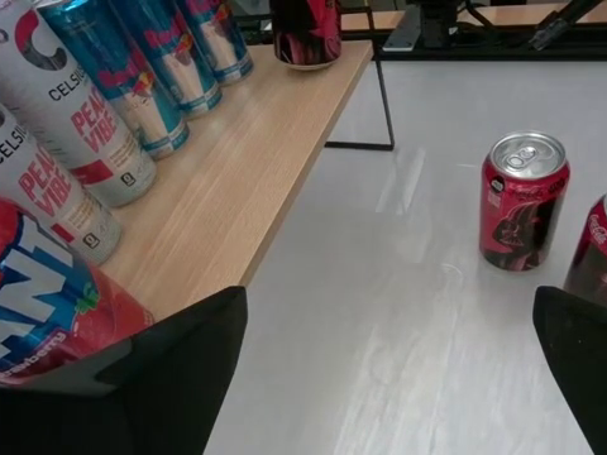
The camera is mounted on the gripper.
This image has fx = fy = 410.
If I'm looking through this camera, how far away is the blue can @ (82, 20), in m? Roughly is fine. 0.27
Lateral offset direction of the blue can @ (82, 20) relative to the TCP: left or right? left
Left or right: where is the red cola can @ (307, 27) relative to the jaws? left
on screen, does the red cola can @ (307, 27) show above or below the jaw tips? above
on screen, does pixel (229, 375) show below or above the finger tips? below
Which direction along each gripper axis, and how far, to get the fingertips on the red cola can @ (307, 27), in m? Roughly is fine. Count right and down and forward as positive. [-0.05, -0.10, 0.30]
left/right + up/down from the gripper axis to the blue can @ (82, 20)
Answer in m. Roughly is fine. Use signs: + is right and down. [-0.19, -0.10]
